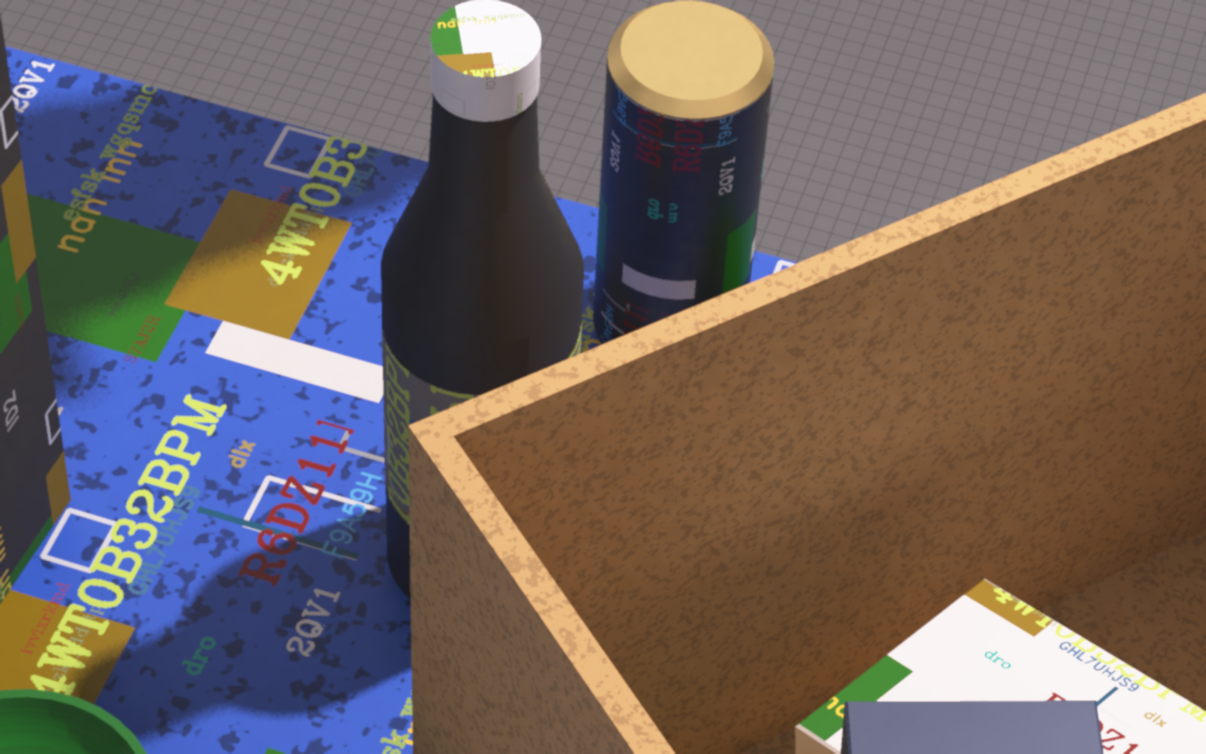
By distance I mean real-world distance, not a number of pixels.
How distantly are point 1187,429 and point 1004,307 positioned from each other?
5.36 inches

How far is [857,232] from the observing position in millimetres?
2009

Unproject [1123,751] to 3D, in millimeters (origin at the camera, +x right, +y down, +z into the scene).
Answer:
(139, 100, 849)

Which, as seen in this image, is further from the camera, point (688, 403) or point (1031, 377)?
point (1031, 377)

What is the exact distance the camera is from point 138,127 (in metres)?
1.16

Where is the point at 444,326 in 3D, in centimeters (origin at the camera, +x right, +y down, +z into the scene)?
(-4.6, -1.5, 91.5)

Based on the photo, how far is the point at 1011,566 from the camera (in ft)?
3.28

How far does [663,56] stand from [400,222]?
12.4cm

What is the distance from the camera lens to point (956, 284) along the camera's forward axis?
2.832ft

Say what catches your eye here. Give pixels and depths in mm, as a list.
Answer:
- can (678,162): 1006 mm

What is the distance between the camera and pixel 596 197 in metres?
2.02

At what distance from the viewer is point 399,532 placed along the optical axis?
3.303 feet

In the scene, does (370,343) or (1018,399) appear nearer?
(1018,399)

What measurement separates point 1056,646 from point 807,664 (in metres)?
0.11

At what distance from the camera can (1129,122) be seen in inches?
81.96

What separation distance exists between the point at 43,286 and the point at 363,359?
116 millimetres

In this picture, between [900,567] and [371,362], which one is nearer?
[900,567]

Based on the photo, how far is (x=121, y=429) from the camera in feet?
3.50
